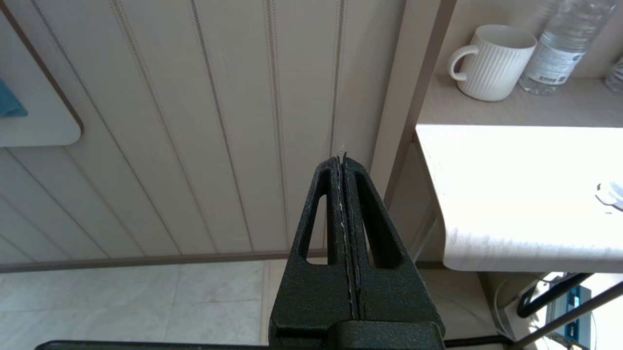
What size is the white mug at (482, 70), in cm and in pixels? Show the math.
True span ≈ 11.8 cm
Endpoints: (469, 95), (507, 26)
Span in the image = sqrt((507 - 469)^2 + (95 - 26)^2) = 79 px
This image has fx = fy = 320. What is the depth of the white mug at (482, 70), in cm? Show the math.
Distance = focal length * true span / span in the image = 320 * 11.8 / 79 = 47.8 cm
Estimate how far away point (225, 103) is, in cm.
61.4
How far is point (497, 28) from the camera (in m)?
0.490
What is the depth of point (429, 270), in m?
1.038
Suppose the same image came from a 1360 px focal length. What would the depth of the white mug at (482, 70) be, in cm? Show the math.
Distance = focal length * true span / span in the image = 1360 * 11.8 / 79 = 203.1 cm
